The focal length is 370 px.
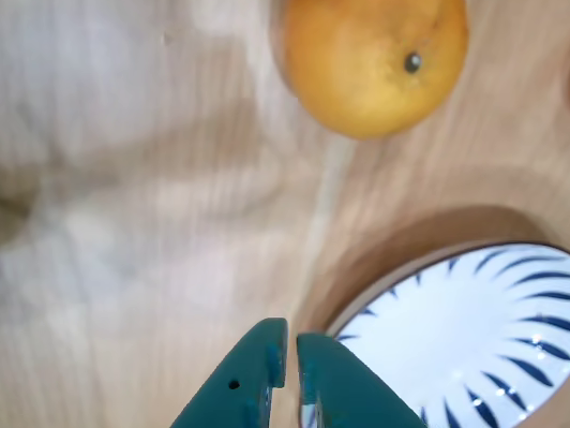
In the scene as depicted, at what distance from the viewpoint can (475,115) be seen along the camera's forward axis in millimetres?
201

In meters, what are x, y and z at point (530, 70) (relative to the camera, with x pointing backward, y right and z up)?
(-0.200, 0.124, 0.072)

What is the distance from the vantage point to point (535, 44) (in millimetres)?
194

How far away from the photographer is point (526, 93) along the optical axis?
205 millimetres

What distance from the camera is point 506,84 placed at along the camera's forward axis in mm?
199

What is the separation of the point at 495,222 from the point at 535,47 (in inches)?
3.85

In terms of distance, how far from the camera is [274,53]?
15.7cm

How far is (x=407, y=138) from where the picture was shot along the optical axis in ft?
0.634

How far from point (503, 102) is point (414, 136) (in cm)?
5.2

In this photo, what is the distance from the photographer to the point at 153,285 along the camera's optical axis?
7.21 inches

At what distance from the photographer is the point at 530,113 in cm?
21.2

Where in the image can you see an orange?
(373, 40)

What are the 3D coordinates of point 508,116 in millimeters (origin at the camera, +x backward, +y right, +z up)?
(-207, 118, 51)
